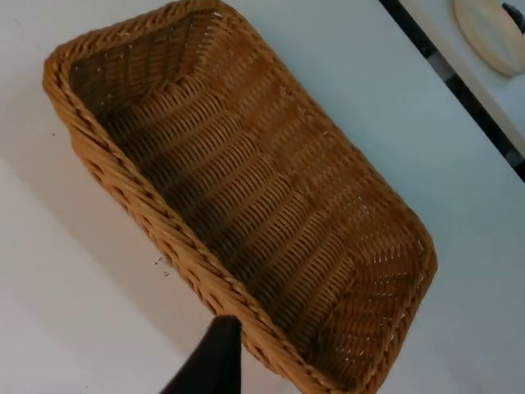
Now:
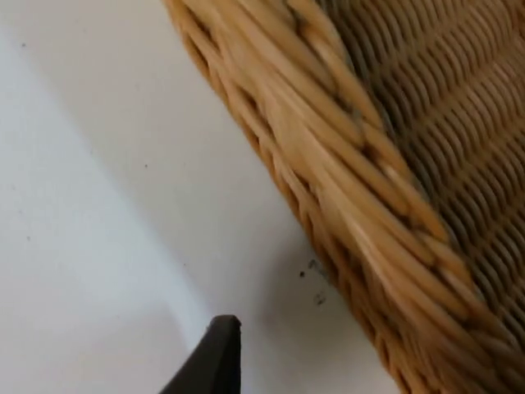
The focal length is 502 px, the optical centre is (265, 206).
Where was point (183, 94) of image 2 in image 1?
[97, 194]
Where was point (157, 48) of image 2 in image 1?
[84, 177]
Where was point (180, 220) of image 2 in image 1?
[100, 246]
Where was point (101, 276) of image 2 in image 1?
[68, 269]
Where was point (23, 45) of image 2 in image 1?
[28, 182]
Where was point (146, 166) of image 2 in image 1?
[83, 225]
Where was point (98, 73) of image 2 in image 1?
[59, 190]
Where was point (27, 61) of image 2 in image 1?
[31, 188]
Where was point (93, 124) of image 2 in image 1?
[59, 209]
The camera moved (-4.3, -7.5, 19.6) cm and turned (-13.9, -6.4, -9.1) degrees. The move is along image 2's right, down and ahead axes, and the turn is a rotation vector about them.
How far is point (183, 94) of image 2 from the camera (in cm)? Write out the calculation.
In image 1: (97, 194)
Lens distortion: small
With the camera's turn undone = (97, 194) rotated by (13.9, 6.4, 9.1) degrees = (166, 49)
Shift in y = 49 - 94 = -45 px
Pixels from centre = 49 - 206 = -157 px
Depth = (focal length * move down - pixels from centre * move ahead) / shift = (502 * (-7.5) - (-157) * 19.6) / (-45) = (-3765 - (-3077.2)) / (-45) = -687.8 / (-45) = 15.3 cm
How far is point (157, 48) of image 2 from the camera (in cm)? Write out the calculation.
In image 1: (84, 177)
Lens distortion: small
With the camera's turn undone = (84, 177) rotated by (13.9, 6.4, 9.1) degrees = (154, 29)
Shift in y = 29 - 48 = -19 px
Pixels from centre = 29 - 206 = -177 px
Depth = (focal length * move down - pixels from centre * move ahead) / shift = (502 * (-7.5) - (-177) * 19.6) / (-19) = (-3765 - (-3469.2)) / (-19) = -295.8 / (-19) = 15.6 cm
